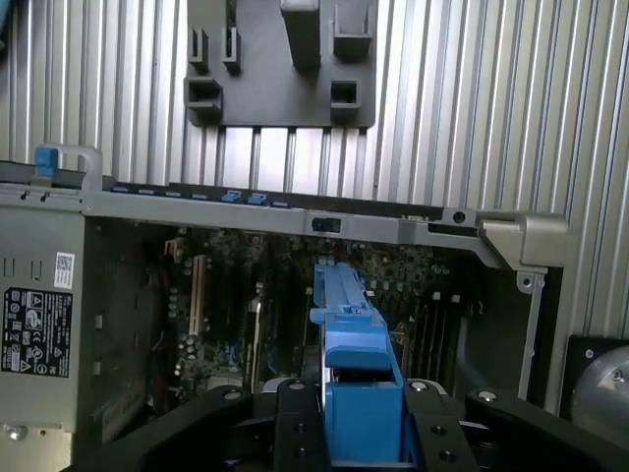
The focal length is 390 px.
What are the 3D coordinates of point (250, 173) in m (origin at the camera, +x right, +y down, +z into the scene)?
(-0.071, -0.076, 0.436)

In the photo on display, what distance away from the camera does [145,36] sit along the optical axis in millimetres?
431

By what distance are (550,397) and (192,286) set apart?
444 mm

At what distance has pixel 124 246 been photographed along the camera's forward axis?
0.335m

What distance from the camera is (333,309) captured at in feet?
0.497

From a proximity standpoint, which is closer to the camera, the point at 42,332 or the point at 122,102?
the point at 42,332

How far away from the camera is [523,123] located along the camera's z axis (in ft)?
1.423

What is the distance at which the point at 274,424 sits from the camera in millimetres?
99

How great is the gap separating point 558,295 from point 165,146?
1.330ft

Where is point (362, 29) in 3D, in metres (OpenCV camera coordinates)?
(0.052, -0.231, 0.422)

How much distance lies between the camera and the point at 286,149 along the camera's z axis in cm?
43.5

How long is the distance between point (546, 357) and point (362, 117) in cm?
29.0

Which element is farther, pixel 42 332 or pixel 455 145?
pixel 455 145

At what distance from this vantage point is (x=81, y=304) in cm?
28.3

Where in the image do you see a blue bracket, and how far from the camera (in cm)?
(358,403), 10.9 cm

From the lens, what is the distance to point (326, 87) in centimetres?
42.5

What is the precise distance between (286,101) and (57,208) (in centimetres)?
25.3
